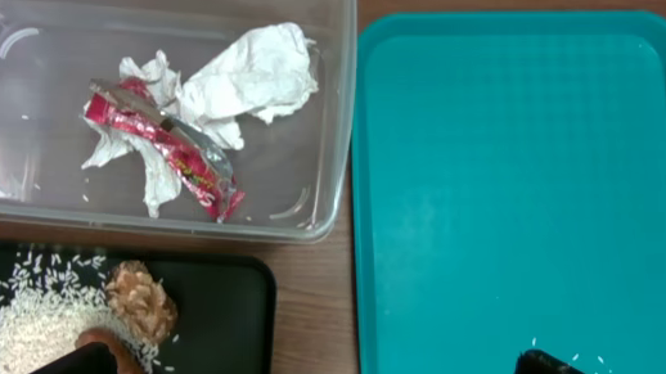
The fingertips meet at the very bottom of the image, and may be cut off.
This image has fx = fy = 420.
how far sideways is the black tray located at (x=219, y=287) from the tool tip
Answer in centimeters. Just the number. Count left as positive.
+8.0
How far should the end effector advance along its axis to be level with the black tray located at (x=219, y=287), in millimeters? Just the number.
214
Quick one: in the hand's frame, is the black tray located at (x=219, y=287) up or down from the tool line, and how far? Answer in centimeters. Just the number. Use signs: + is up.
-13.1
